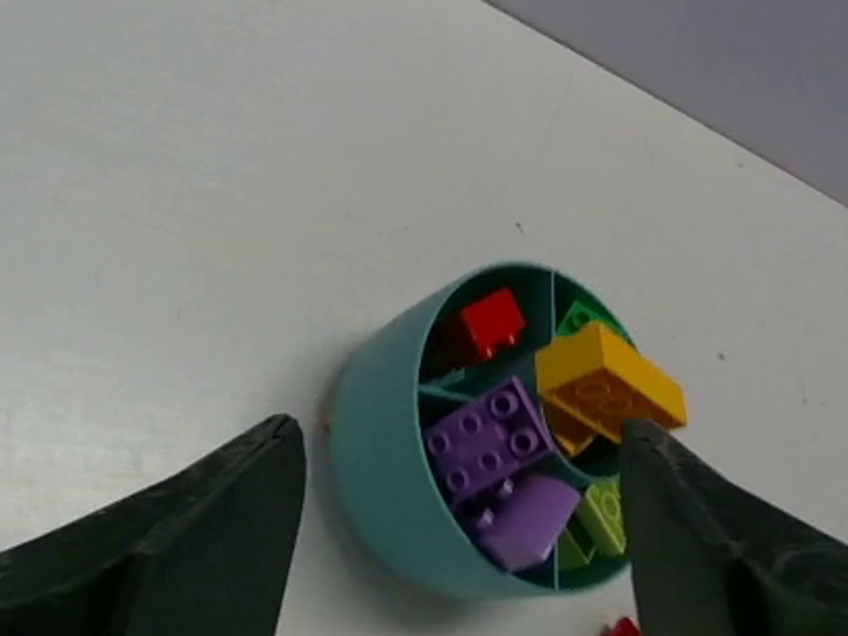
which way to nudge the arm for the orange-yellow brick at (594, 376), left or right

Right

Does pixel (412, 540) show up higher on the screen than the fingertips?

No

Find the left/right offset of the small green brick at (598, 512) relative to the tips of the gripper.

5 cm right

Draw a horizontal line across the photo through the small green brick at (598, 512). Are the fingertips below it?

No

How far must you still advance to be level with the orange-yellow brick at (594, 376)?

11 cm

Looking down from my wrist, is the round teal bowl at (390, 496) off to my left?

Yes

